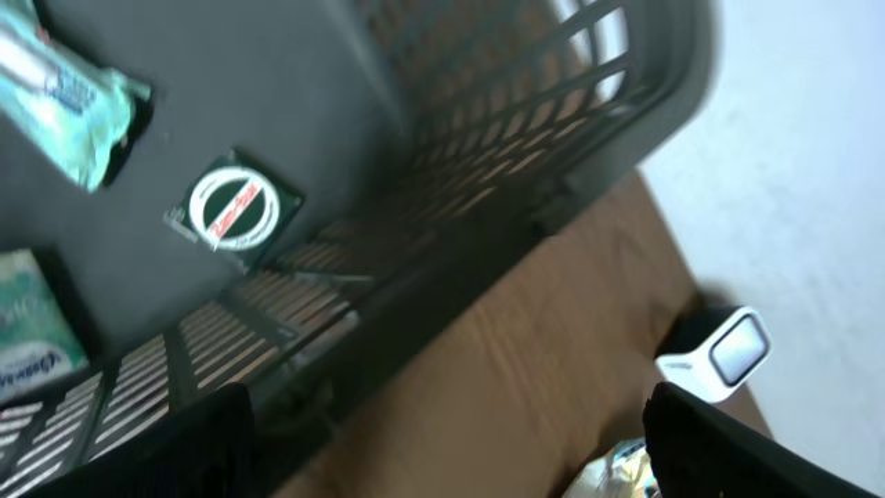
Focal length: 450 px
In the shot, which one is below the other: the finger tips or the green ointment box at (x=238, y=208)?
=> the finger tips
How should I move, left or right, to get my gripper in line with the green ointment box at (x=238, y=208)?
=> left
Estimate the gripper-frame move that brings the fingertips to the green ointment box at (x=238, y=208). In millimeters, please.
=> left: 141 / down: 36 / forward: 215
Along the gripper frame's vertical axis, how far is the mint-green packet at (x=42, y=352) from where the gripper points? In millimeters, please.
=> down: 86
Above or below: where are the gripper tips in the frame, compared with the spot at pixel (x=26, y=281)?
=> below
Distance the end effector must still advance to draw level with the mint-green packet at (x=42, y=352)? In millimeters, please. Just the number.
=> 123
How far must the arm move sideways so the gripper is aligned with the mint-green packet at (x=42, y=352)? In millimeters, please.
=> left: 221
